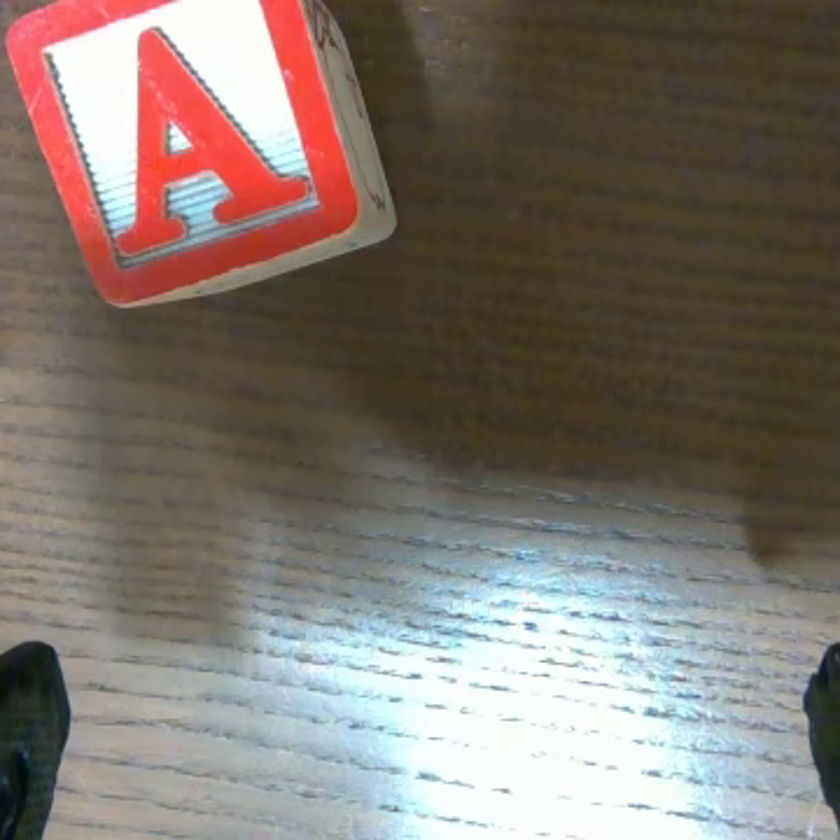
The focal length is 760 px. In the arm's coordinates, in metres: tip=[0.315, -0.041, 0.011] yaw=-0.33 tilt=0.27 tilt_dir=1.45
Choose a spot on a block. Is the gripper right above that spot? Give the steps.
Block: at (199, 143)
Going straight down, the gripper lands at: (432, 610)
Error right in the picture ≈ -0.023 m
Error up in the picture ≈ 0.064 m
Picture right, in the arm's axes = (cos(yaw), sin(yaw)) = (cos(-0.33), sin(-0.33)) = (0.946, -0.324)
Picture up, in the arm's axes = (-sin(yaw), cos(yaw)) = (0.324, 0.946)
Move = error right × picture right + error up × picture up = -0.023 × (0.946, -0.324) + 0.064 × (0.324, 0.946) = (-0.001, 0.068) m
Target = tip + move = (0.315, -0.041) + (-0.001, 0.068) = (0.314, 0.027) m
Distance to move = √((-0.001)² + 0.068²) = 0.068 m
Lined up (within 0.02 m)? 0.068 ≥ 0.02, so no
